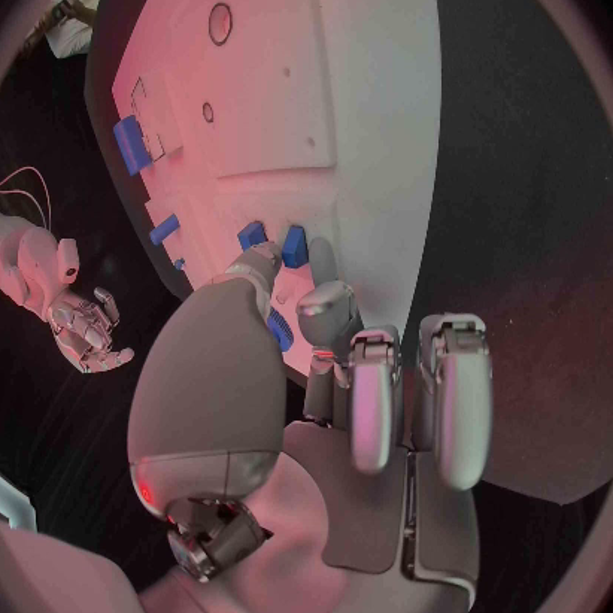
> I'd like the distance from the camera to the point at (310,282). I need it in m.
0.157 meters
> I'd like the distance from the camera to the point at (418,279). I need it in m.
0.110 meters
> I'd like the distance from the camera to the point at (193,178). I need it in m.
0.167 meters
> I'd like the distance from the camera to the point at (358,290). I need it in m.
0.138 meters
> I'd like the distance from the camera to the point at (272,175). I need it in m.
0.119 meters
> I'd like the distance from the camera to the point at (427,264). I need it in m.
0.103 meters
